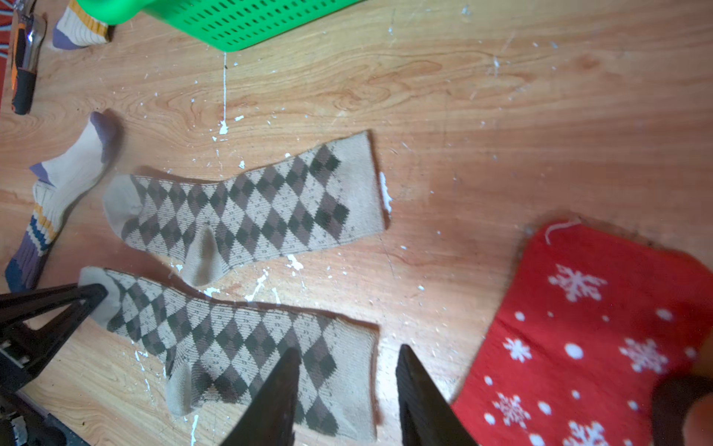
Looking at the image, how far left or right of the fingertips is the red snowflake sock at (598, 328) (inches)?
Right: 5.0 in
